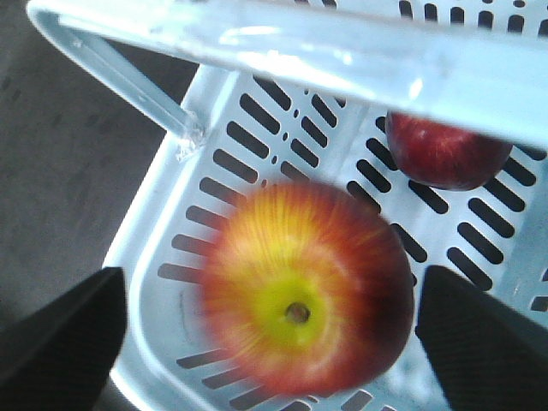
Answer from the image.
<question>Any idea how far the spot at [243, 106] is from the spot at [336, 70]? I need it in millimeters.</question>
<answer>128 mm</answer>
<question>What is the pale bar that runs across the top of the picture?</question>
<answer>A basket handle.</answer>
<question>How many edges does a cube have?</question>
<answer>A cube has twelve edges.</answer>
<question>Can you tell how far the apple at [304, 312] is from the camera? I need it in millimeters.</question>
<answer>143 mm</answer>
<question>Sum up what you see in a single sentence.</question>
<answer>My gripper is above a pale slotted basket with two round, reddish fruits in it.</answer>
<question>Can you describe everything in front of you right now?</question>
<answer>I'm looking down into a pale blue-white basket with slotted holes, which stands on a dark grey surface. A round red and yellow fruit is close to me, and a smaller-looking dark red one lies further back. The dark, blurry tips of my gripper show at the bottom corners.</answer>
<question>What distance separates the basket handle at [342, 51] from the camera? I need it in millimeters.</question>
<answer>82 mm</answer>
